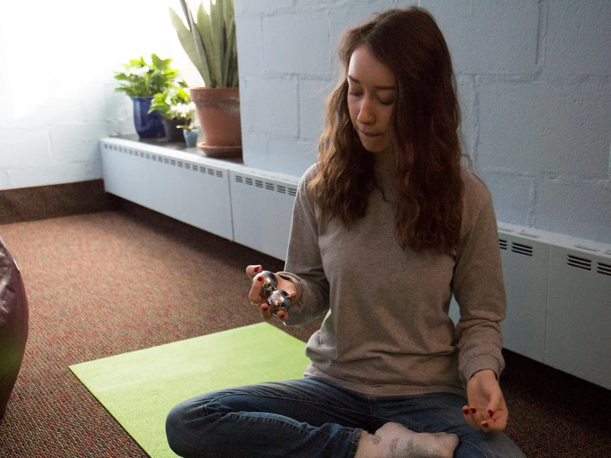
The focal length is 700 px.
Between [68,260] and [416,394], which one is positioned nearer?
[416,394]

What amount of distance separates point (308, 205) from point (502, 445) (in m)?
0.55

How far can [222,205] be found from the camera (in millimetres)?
3034

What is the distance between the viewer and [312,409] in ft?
4.00

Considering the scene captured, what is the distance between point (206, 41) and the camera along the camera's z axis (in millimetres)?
3151

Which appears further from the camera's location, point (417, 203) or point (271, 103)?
point (271, 103)

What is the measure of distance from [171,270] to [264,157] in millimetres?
623

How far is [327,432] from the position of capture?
1144 millimetres

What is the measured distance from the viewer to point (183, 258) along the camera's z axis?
10.4ft

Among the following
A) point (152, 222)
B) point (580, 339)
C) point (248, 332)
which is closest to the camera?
point (580, 339)

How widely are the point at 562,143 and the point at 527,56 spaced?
233mm

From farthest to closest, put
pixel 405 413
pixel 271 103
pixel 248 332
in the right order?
pixel 271 103, pixel 248 332, pixel 405 413

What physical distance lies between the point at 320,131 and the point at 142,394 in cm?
109

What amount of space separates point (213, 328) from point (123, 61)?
229 centimetres

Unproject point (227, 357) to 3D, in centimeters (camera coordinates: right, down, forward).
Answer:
(-23, 38, 209)

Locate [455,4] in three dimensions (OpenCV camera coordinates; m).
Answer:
(0.40, -0.60, 1.88)

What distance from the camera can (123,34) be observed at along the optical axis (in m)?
4.04

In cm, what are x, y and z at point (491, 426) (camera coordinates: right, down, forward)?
(28, 29, 104)

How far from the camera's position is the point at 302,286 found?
1293 millimetres

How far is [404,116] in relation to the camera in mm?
1169

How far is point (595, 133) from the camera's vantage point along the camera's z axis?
161 cm

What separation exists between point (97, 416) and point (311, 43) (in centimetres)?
143

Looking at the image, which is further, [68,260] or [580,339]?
[68,260]
